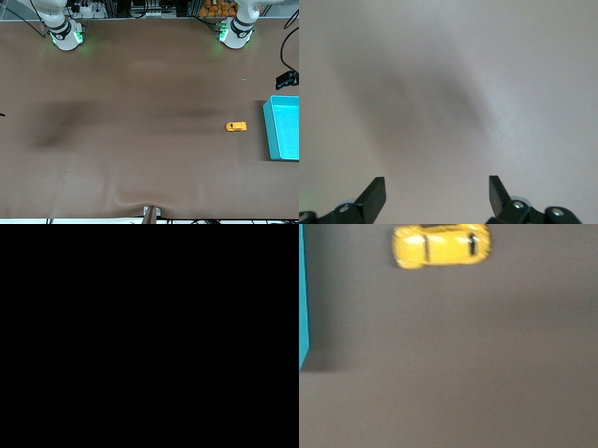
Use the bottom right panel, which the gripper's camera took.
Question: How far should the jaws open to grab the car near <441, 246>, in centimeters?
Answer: 4.6 centimeters.

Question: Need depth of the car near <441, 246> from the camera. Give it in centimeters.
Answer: 52.1 centimeters.

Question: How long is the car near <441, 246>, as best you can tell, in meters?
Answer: 0.111 meters.

